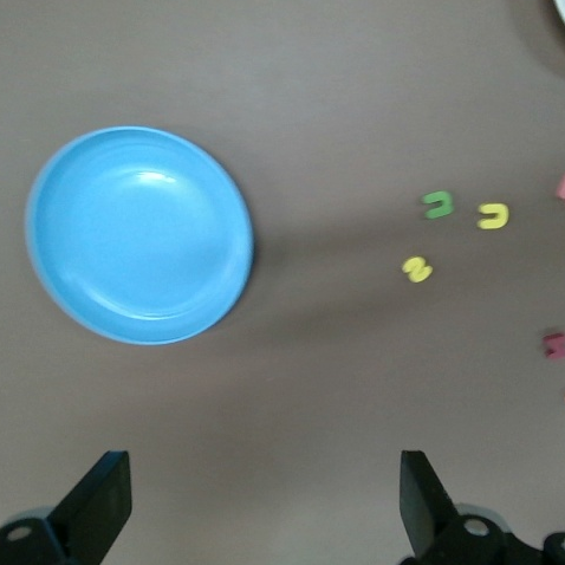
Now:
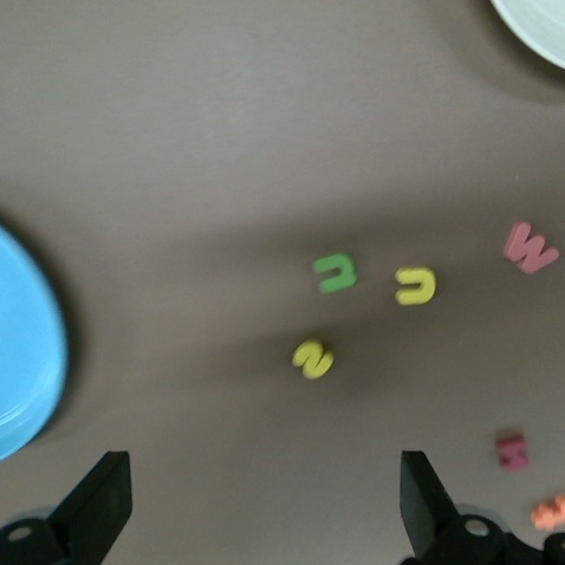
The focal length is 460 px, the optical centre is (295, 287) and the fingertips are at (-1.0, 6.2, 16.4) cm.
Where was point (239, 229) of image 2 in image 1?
[374, 172]
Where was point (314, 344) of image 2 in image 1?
[419, 257]
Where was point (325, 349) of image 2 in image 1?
[427, 261]
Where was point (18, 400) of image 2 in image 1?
[202, 295]
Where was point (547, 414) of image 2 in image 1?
out of view
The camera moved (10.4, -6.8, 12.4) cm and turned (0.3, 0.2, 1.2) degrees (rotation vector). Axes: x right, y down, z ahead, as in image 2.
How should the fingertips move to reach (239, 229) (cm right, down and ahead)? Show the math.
Same point in image 1: (374, 172)
Lens distortion: small
With the camera's turn undone = (374, 172) rotated by (-0.3, -0.2, -1.2) degrees = (370, 173)
Shift in x = 370 − 239 = 131 px
Pixels from centre = 370 − 295 = 75 px
Depth = (focal length × move right − pixels from centre × move ahead) ÷ shift = (460 × 10.4 − 75 × 12.4) ÷ 131 = (4784 − 930) ÷ 131 = 3854 ÷ 131 = 29.4 cm
Right of the camera = (x − centre x) × depth ÷ focal length = (239 − 295) × 29.4 ÷ 460 = -3.6 cm
Down from the camera = (y − centre y) × depth ÷ focal length = (229 − 287) × 29.4 ÷ 460 = -3.7 cm
From the fingertips = (right, down, depth) − fingertips = (-3.6, -3.7, 29.4) − (-1.0, 6.2, 16.4) = (-2.6, -9.9, 13.0) cm
Would closing now pinch that exact spot? no
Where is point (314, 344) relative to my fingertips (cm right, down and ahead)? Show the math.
Same point in image 1: (419, 257)
Lens distortion: small
With the camera's turn undone = (419, 257) rotated by (-0.3, -0.2, -1.2) degrees = (417, 257)
Shift in x = 417 − 314 = 103 px
Pixels from centre = 417 − 295 = 122 px
Depth = (focal length × move right − pixels from centre × move ahead) ÷ shift = (460 × 10.4 − 122 × 12.4) ÷ 103 = (4784 − 1512.8) ÷ 103 = 3271.2 ÷ 103 = 31.8 cm
Right of the camera = (x − centre x) × depth ÷ focal length = (314 − 295) × 31.8 ÷ 460 = 1.3 cm
Down from the camera = (y − centre y) × depth ÷ focal length = (344 − 287) × 31.8 ÷ 460 = 3.9 cm
From the fingertips = (right, down, depth) − fingertips = (1.3, 3.9, 31.8) − (-1.0, 6.2, 16.4) = (2.3, -2.3, 15.4) cm
Would closing now pinch that exact spot? no
